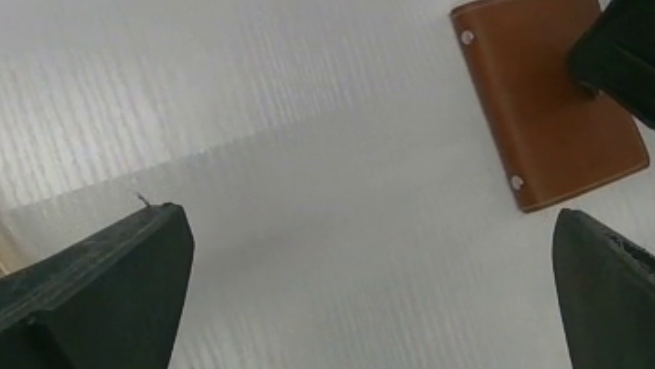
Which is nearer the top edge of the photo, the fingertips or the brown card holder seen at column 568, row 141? The brown card holder seen at column 568, row 141 is closer to the top edge than the fingertips.
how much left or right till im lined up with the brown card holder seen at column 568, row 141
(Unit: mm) Roughly 88 millimeters right for the brown card holder seen at column 568, row 141.
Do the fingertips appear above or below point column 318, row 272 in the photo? In the photo, the fingertips are above point column 318, row 272.
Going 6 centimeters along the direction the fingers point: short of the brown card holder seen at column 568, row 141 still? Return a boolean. True
